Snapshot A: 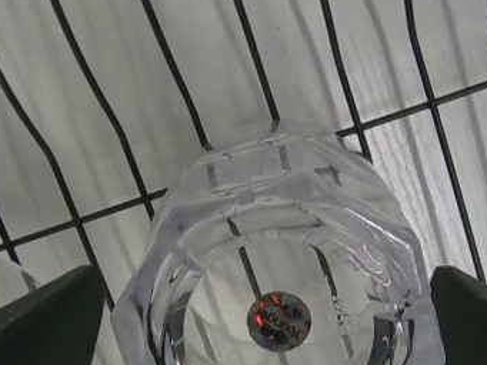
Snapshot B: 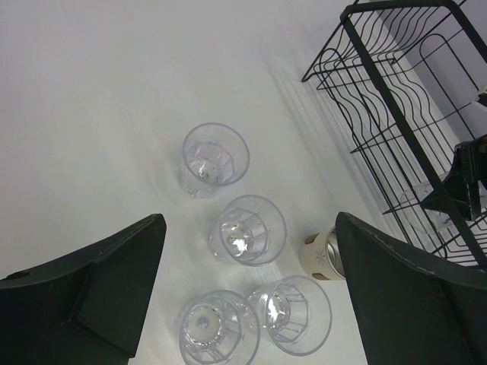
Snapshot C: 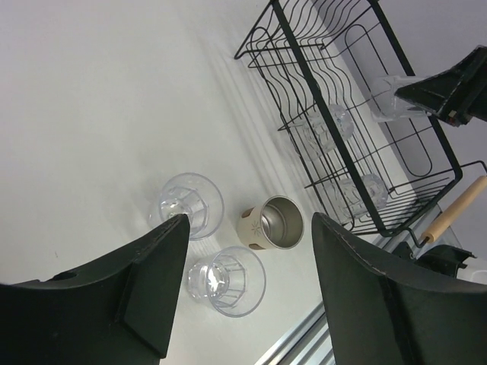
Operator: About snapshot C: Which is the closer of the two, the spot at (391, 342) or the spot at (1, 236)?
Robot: spot at (391, 342)
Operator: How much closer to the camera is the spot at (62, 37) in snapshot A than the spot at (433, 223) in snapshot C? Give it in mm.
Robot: 223
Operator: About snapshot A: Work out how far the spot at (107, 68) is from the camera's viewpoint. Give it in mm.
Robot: 209
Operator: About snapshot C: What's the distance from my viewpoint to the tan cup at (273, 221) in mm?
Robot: 483
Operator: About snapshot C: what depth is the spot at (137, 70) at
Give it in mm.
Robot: 467
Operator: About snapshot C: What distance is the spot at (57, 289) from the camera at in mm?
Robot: 52
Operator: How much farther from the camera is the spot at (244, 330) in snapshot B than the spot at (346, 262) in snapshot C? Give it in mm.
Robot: 291
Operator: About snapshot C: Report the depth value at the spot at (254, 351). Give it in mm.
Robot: 442
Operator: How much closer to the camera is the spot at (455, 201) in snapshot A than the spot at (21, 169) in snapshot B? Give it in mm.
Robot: 149
